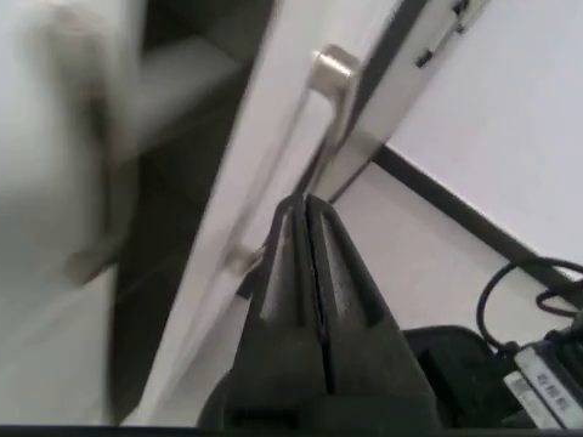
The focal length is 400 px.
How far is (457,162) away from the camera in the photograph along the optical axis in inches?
45.17

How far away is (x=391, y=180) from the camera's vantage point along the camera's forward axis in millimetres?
1216

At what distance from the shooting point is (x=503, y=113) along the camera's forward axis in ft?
3.818

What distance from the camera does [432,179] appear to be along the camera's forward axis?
117.3cm

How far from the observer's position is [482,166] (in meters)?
1.175

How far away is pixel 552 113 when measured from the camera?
106.2 cm

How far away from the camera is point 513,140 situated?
1.169 metres
